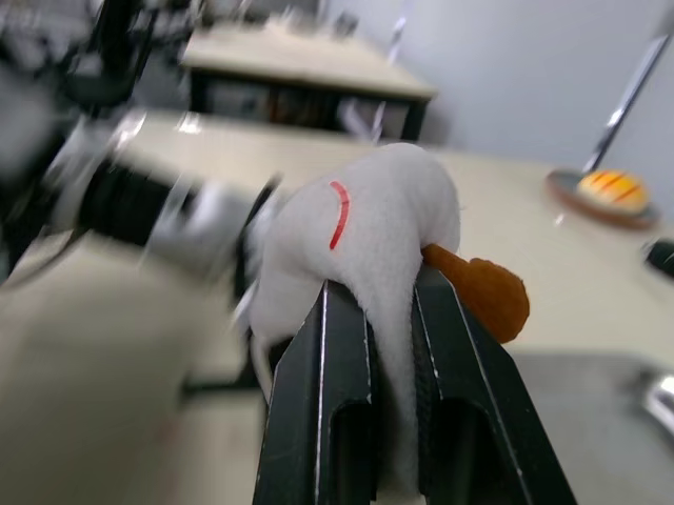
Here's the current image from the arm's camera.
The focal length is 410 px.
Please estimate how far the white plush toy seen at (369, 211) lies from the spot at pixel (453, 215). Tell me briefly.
Just about 0.035 m.
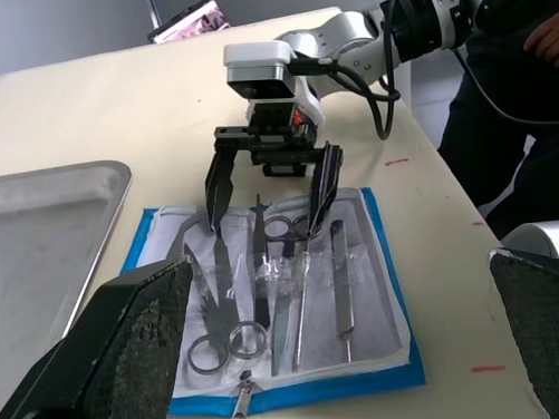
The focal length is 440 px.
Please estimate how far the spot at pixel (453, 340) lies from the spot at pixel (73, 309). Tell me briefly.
Just about 0.244 m.
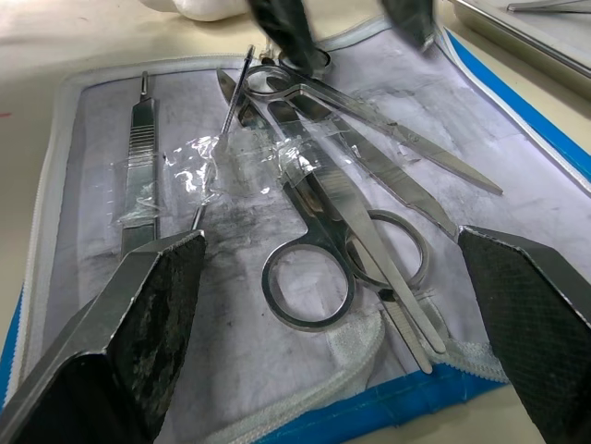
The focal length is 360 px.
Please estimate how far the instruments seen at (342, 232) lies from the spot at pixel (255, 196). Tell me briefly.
Just about 0.030 m.
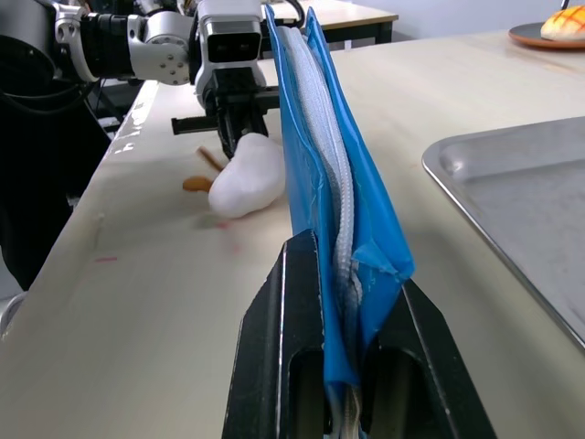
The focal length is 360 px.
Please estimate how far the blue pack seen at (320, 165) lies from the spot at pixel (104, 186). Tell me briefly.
Just about 0.308 m.
